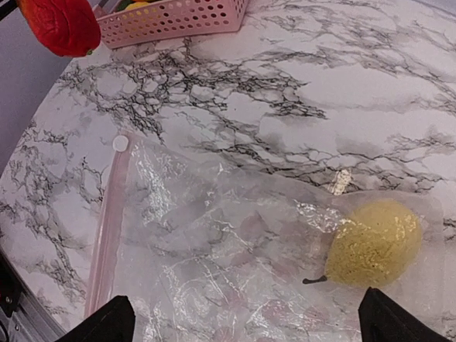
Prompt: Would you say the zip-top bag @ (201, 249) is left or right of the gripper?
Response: Left.

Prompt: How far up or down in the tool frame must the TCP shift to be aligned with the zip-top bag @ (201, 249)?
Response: 9.7 centimeters down.

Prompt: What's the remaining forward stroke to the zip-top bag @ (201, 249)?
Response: 14.4 centimeters.

